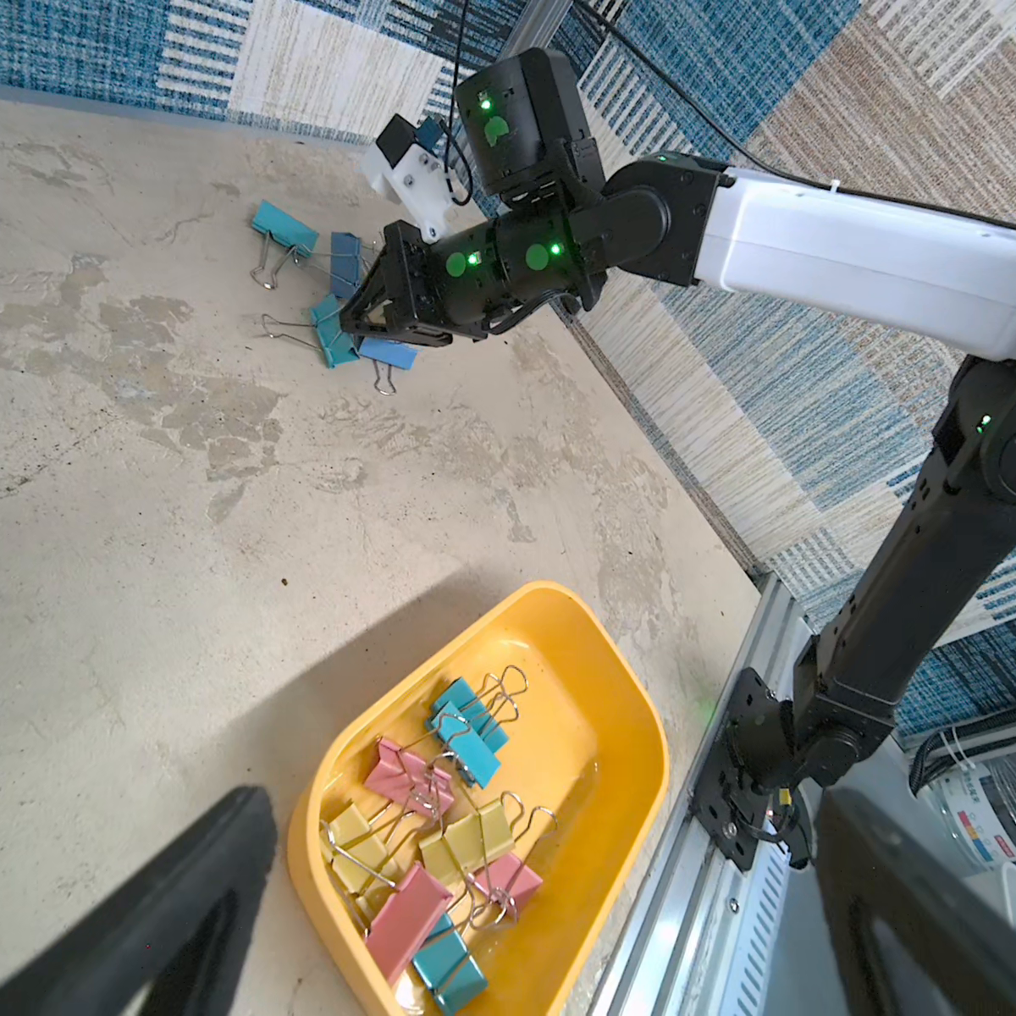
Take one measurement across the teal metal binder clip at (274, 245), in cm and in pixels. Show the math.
True size: about 6.7 cm
Edges: (253, 280), (293, 217)
Size in pixels = sqrt((293 - 253)^2 + (280 - 217)^2) = 75 px
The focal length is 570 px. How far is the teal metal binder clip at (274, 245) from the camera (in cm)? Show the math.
Depth = focal length * true size / size in pixels = 570 * 6.7 / 75 = 50.9 cm
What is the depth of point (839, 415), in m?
0.69
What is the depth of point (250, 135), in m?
0.56
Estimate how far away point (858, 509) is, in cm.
70.9
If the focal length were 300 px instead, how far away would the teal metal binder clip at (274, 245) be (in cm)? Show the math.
Depth = focal length * true size / size in pixels = 300 * 6.7 / 75 = 26.8 cm
